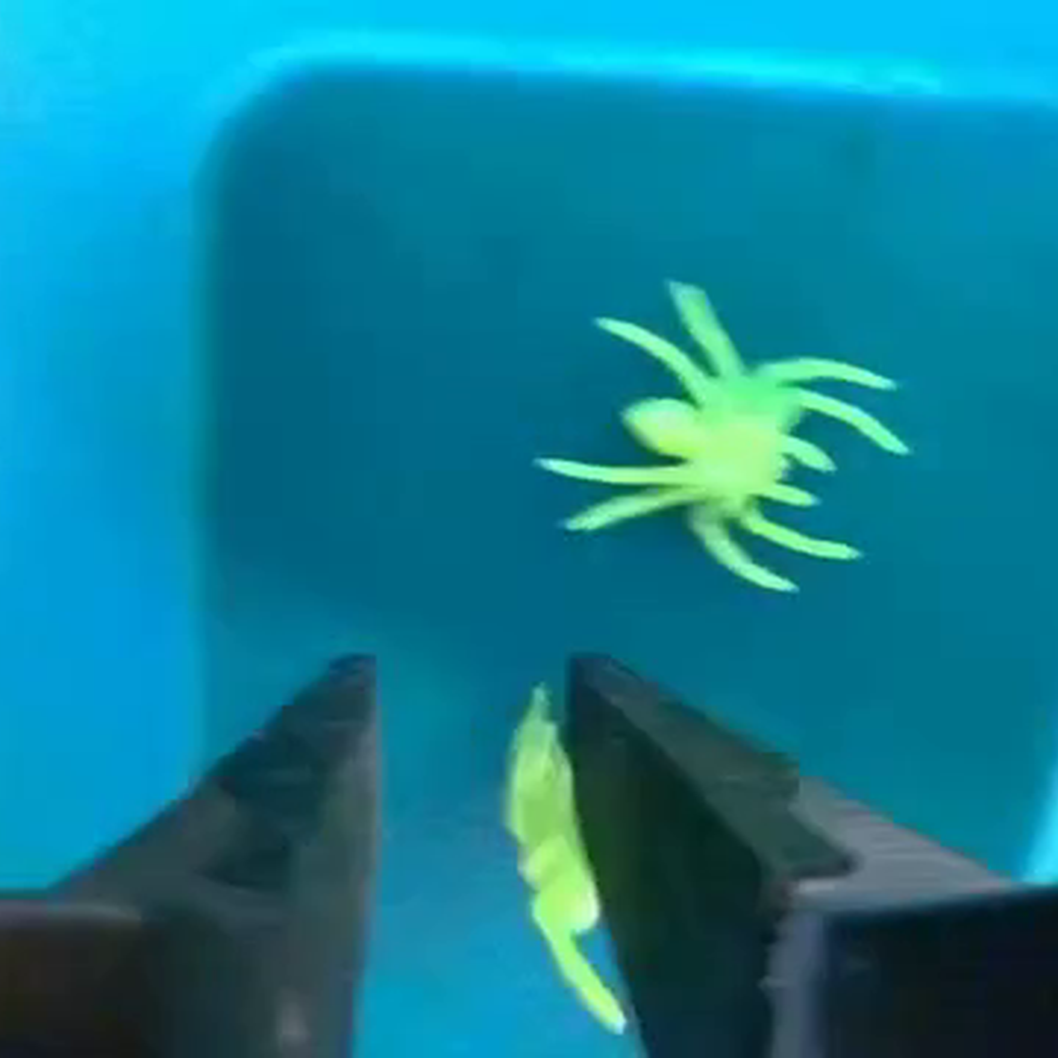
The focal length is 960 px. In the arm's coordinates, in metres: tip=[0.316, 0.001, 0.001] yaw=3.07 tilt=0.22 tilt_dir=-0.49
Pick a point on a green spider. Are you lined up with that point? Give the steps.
Green spider: at (542, 821)
Going straight down, the gripper lands at: (494, 661)
Error right in the picture ≈ 0.007 m
Error up in the picture ≈ -0.023 m
Picture right, in the arm's axes = (cos(yaw), sin(yaw)) = (cos(3.07), sin(3.07)) = (-0.997, 0.072)
Picture up, in the arm's axes = (-sin(yaw), cos(yaw)) = (-0.072, -0.997)
Move = error right × picture right + error up × picture up = 0.007 × (-0.997, 0.072) + (-0.023) × (-0.072, -0.997) = (-0.005, 0.023) m
Target = tip + move = (0.316, 0.001) + (-0.005, 0.023) = (0.311, 0.024) m
Distance to move = √((-0.005)² + 0.023²) = 0.024 m
Lined up (within 0.02 m)? 0.024 ≥ 0.02, so no
